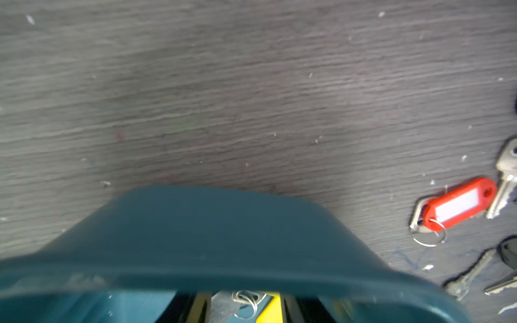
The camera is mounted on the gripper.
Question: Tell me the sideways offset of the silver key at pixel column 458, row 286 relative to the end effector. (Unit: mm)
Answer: 157 millimeters right

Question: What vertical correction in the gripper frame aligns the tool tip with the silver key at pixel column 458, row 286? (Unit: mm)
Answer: 51 millimeters down

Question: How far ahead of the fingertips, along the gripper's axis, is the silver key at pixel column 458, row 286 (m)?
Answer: 0.022 meters

